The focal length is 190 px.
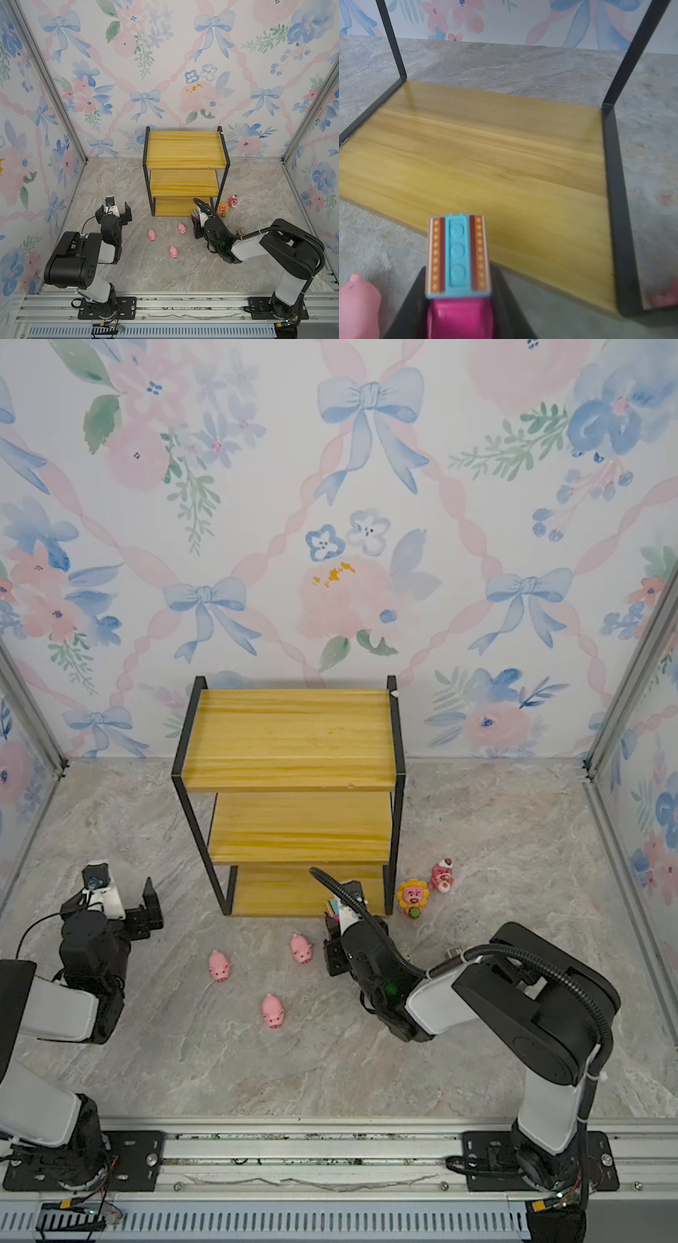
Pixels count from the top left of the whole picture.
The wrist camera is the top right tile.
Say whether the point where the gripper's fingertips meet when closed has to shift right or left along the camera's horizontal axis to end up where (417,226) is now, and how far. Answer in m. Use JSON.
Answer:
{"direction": "left", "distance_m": 0.048}

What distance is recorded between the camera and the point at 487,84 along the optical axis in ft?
0.98

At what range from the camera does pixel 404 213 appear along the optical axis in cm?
14.5

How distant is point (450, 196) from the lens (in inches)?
6.31

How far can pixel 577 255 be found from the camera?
0.15m

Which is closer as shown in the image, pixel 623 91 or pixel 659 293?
pixel 659 293

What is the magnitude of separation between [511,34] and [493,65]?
120mm

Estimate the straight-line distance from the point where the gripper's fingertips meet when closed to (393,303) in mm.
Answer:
71

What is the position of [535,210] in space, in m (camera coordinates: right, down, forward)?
(0.019, 0.031, 0.164)

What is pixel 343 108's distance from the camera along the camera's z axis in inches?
9.32

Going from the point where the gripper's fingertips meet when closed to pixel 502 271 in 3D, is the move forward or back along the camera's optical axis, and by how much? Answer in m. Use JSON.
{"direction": "forward", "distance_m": 0.052}

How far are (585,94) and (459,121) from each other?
0.18 meters

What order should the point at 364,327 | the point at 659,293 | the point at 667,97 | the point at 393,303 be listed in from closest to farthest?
the point at 364,327, the point at 393,303, the point at 659,293, the point at 667,97

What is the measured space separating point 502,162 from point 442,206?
70 mm

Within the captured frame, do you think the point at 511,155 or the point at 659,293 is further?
the point at 511,155

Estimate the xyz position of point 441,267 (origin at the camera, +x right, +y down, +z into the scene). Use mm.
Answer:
(-25, 35, 68)

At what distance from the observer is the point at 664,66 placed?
0.35 metres

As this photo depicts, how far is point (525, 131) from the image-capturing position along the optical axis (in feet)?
0.73

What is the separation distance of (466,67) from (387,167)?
0.24 m

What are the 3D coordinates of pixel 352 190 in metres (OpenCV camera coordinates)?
(-0.147, 0.019, 0.150)

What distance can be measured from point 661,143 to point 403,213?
0.873ft

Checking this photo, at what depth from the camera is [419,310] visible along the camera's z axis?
5.8 cm

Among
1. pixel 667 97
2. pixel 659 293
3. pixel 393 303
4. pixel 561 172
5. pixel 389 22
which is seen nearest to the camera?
pixel 393 303

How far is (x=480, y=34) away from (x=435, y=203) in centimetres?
40.1

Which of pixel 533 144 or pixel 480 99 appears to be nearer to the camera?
pixel 533 144

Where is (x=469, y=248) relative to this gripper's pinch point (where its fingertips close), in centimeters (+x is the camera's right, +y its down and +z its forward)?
(1.0, -2.1, -1.8)

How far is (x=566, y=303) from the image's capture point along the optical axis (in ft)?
0.46
